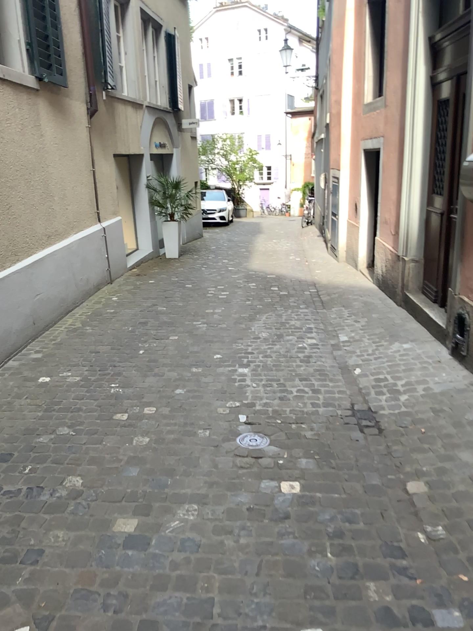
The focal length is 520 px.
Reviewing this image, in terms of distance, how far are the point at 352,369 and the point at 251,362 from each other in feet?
2.60

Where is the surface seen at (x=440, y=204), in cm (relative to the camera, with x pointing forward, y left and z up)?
(466, -183, 92)

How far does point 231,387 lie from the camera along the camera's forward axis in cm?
373

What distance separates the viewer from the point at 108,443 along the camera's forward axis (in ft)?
9.64

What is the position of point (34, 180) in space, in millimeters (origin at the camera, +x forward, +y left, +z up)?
(4906, 1882, 1204)

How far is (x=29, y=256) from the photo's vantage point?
15.7 feet

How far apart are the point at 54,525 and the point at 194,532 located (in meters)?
0.61

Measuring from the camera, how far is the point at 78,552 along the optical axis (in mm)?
2088

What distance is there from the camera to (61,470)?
8.77ft

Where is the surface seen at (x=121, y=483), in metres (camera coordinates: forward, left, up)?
(2.56, 0.56, -0.85)

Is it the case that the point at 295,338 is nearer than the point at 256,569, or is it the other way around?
the point at 256,569

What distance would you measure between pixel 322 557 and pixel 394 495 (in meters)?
0.57

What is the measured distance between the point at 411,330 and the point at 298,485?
264cm

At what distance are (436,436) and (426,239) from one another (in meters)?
2.54

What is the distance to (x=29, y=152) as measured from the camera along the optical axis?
4832mm

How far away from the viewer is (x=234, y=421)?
3.21m

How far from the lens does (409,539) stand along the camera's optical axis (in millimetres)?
2152

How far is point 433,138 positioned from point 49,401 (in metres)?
3.97

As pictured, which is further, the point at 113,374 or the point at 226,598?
the point at 113,374

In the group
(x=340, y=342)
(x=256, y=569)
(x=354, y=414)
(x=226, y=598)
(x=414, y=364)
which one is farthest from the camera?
(x=340, y=342)

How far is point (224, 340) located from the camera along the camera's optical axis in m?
4.73

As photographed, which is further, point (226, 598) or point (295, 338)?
point (295, 338)

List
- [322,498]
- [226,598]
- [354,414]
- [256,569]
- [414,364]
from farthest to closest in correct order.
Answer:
[414,364] → [354,414] → [322,498] → [256,569] → [226,598]
